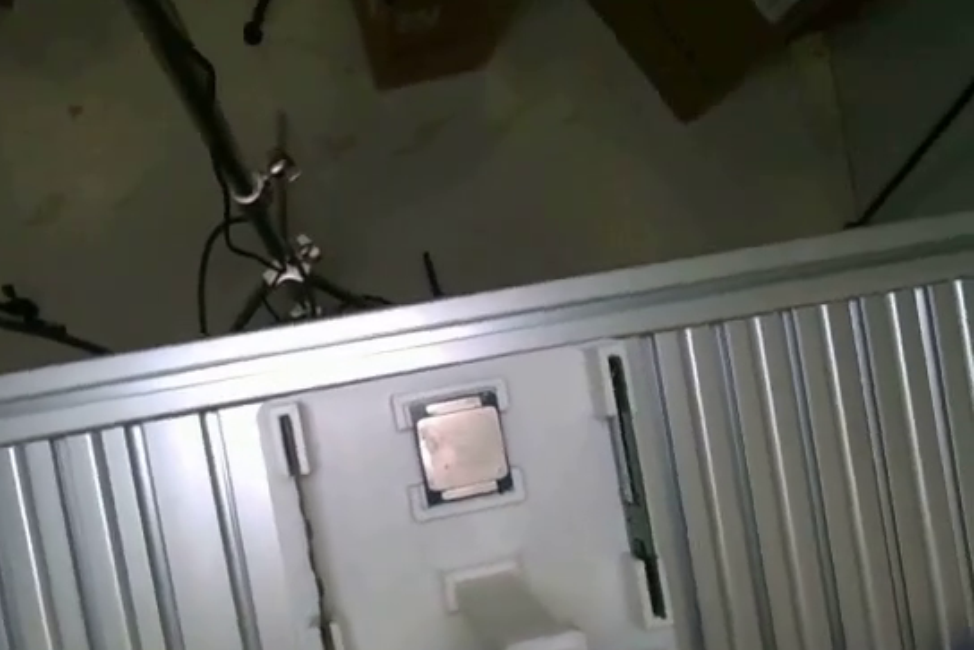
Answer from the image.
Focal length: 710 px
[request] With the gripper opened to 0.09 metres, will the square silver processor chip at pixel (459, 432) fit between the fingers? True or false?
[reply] true
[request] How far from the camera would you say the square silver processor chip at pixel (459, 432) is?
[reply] approx. 0.351 metres
